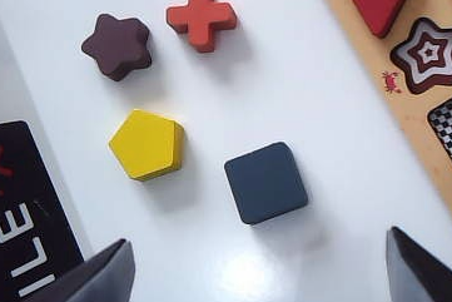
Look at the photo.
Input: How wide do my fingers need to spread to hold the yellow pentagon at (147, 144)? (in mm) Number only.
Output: 35
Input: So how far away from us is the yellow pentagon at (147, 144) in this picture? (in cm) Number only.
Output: 28
